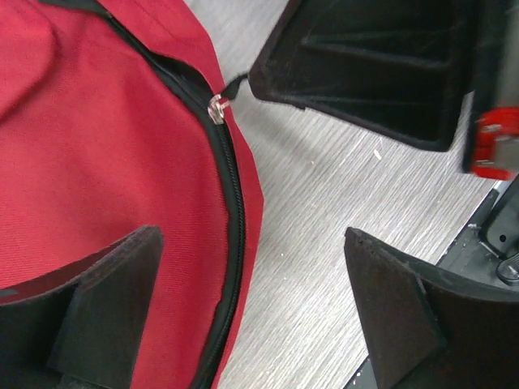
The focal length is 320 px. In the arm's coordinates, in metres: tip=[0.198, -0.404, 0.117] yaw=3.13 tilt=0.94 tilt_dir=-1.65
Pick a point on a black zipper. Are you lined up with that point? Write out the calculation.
Black zipper: at (197, 96)
Spot straight below the gripper: (246, 229)
Error right in the picture ≈ -0.030 m
Error up in the picture ≈ 0.080 m
Picture right, in the arm's axes = (cos(yaw), sin(yaw)) = (cos(3.13), sin(3.13)) = (-1.000, 0.012)
Picture up, in the arm's axes = (-sin(yaw), cos(yaw)) = (-0.012, -1.000)
Move = error right × picture right + error up × picture up = -0.030 × (-1.000, 0.012) + 0.080 × (-0.012, -1.000) = (0.029, -0.080) m
New position = tip + move = (0.198, -0.404) + (0.029, -0.080) = (0.227, -0.484) m
Distance to move = √(0.029² + (-0.080)²) = 0.085 m
Lined up (within 0.02 m)? 0.085 ≥ 0.02, so no
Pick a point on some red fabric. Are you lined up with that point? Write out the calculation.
Red fabric: at (105, 157)
Spot straight below the gripper: (246, 229)
Error right in the picture ≈ -0.083 m
Error up in the picture ≈ 0.043 m
Picture right, in the arm's axes = (cos(yaw), sin(yaw)) = (cos(3.13), sin(3.13)) = (-1.000, 0.012)
Picture up, in the arm's axes = (-sin(yaw), cos(yaw)) = (-0.012, -1.000)
Move = error right × picture right + error up × picture up = -0.083 × (-1.000, 0.012) + 0.043 × (-0.012, -1.000) = (0.082, -0.044) m
New position = tip + move = (0.198, -0.404) + (0.082, -0.044) = (0.280, -0.448) m
Distance to move = √(0.082² + (-0.044)²) = 0.093 m
Lined up (within 0.02 m)? 0.093 ≥ 0.02, so no
